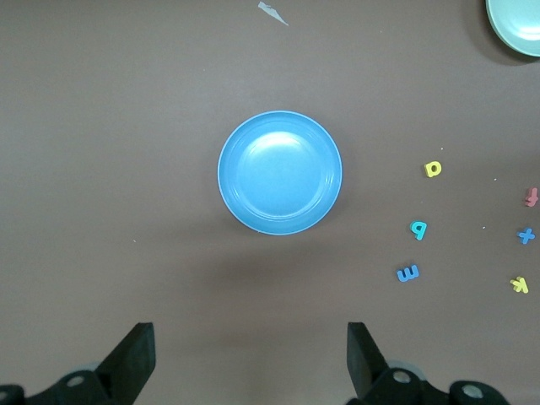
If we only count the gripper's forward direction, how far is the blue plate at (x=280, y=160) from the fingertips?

approx. 37.9 centimeters

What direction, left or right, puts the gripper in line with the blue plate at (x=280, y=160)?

right

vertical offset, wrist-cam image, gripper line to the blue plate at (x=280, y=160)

10.3 centimeters up

